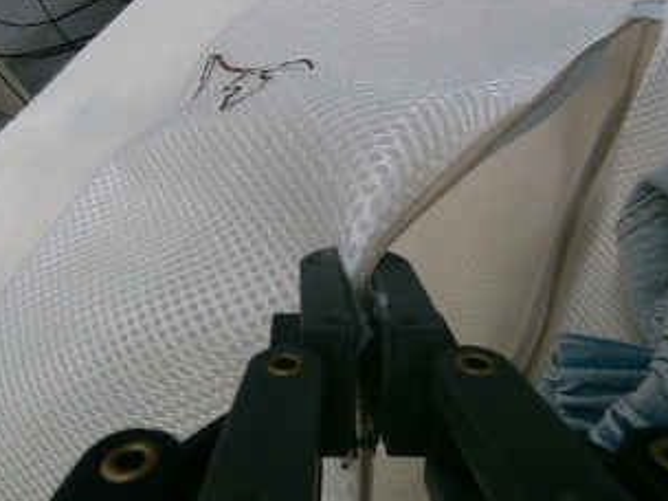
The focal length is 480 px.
Input: What is the depth value of point (x=29, y=277)?
Output: 17.9 cm
Input: Say the depth of point (x=128, y=67).
Output: 38.3 cm
Input: Tell me the distance from the camera to point (x=139, y=225).
Output: 16.9 cm
Input: Depth-wise, point (x=141, y=297) or point (x=203, y=451): which comes first?
Output: point (x=203, y=451)
Input: I wonder if point (x=258, y=385) is further away from the camera than point (x=198, y=405).
Output: nope
Input: What's the 3D distance point (x=198, y=405) to point (x=258, y=385)?
Output: 8.4 cm
